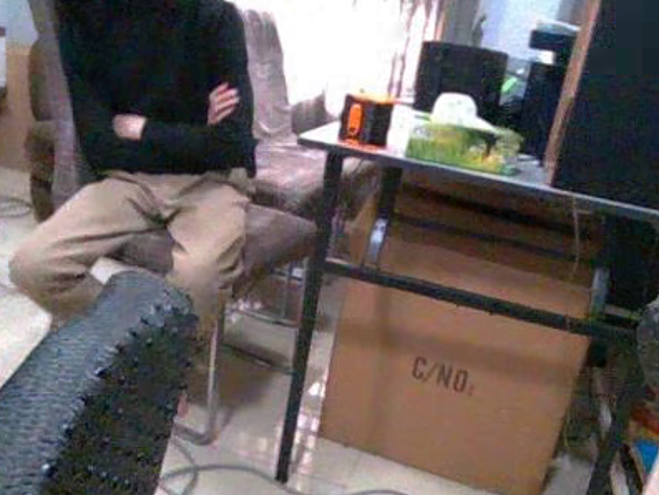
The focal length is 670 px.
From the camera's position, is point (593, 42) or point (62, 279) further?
point (62, 279)

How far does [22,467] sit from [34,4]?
1.50 metres

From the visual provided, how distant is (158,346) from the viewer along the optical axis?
0.283 feet

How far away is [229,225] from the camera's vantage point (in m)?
1.31

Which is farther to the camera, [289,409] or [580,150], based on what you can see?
[289,409]

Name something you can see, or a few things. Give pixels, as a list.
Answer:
- person (153, 112)

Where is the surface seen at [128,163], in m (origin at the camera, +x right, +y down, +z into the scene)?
(-0.412, -0.173, 1.422)

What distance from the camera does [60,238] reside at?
128.7cm

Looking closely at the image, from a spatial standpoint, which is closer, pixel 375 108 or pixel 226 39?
pixel 375 108

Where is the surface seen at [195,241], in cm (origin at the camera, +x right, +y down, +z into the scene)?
(-25.0, -1.2, 128.3)

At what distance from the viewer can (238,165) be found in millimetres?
1434

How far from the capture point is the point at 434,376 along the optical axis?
134.1cm

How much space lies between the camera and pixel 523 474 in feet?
4.37

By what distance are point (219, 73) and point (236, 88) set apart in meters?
0.04

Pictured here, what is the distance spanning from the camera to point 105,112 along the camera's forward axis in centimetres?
140.7

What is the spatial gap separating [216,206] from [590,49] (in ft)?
2.45

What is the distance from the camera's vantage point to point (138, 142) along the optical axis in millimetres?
1400

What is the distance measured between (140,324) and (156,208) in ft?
4.40
